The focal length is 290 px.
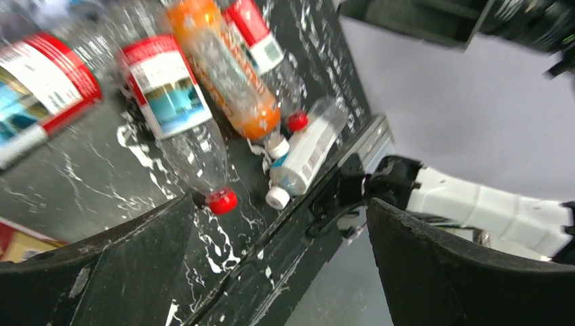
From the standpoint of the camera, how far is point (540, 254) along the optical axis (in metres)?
0.399

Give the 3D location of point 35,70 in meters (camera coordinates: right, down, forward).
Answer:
(-0.170, -0.066, 0.200)

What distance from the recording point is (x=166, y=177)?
1.071ft

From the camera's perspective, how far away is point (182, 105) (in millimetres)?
281

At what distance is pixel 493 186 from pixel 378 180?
1.381 feet

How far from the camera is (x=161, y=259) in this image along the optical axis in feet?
0.365

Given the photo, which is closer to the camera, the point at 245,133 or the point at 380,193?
the point at 245,133

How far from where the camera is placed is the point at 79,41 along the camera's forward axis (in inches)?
9.40

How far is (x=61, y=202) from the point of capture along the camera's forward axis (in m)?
0.254

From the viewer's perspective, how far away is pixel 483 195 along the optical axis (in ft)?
1.420

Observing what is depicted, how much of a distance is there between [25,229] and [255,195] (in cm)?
26.1

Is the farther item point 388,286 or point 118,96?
point 118,96

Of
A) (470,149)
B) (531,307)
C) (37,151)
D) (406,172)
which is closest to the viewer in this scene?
(531,307)

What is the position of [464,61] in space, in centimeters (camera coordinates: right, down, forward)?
(37.0, -21.2, 59.0)

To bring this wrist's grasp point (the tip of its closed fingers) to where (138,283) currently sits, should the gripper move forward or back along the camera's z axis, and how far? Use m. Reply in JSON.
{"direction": "back", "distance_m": 0.054}

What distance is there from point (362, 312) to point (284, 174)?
0.384m

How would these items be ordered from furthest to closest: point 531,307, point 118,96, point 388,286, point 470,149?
point 470,149 → point 118,96 → point 388,286 → point 531,307

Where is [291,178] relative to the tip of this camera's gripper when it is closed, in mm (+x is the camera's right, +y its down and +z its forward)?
(15, -2, 254)

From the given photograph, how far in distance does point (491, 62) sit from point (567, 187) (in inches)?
13.03

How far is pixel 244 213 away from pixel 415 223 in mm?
319

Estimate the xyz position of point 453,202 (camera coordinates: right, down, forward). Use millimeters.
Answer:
(260, 55, 442)

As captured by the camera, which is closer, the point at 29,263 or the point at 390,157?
the point at 29,263

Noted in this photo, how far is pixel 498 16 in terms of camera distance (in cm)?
25.2

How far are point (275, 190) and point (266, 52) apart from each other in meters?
0.180

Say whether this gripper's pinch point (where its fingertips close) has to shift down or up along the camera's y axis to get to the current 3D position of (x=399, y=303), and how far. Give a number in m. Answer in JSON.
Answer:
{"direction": "down", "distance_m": 0.031}

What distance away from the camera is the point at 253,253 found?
0.414 meters

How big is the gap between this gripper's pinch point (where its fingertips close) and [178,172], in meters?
0.192
